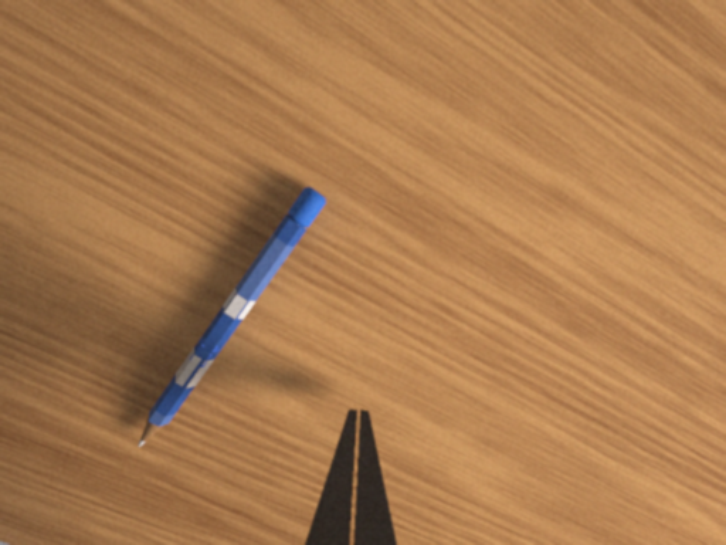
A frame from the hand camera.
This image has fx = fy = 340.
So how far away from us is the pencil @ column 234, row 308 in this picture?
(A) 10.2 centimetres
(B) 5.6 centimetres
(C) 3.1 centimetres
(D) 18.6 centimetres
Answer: (A)
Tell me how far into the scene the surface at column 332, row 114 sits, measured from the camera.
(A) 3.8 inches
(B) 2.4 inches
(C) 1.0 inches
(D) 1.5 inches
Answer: (A)
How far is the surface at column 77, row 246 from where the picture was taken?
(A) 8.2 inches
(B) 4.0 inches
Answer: (B)
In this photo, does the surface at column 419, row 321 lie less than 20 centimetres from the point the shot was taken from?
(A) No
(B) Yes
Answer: (B)
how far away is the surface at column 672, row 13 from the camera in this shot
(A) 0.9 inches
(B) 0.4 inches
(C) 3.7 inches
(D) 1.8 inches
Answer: (C)
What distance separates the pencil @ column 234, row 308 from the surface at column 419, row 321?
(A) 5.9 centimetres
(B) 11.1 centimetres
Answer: (A)
